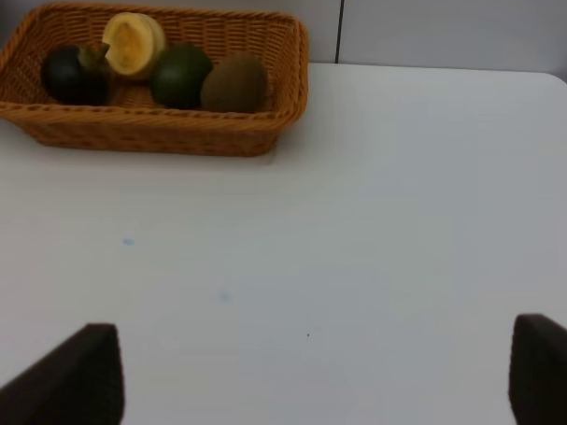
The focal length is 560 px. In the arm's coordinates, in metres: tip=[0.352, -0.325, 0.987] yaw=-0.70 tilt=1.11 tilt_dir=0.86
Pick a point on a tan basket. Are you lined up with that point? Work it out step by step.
Tan basket: at (132, 123)
Going straight down, the gripper lands: below the image
Gap right in the image ≈ -0.141 m
Gap up in the image ≈ 0.314 m
Image right, in the arm's axes = (cos(yaw), sin(yaw)) = (cos(-0.70), sin(-0.70)) = (0.765, -0.644)
Image up, in the arm's axes = (-sin(yaw), cos(yaw)) = (0.644, 0.765)
Move = gap right × image right + gap up × image up = -0.141 × (0.765, -0.644) + 0.314 × (0.644, 0.765) = (0.094, 0.331) m
New position = tip + move = (0.352, -0.325) + (0.094, 0.331) = (0.446, 0.006) m
Length of the move = √(0.094² + 0.331²) = 0.344 m
Lined up (within 0.02 m)? 0.344 ≥ 0.02, so no
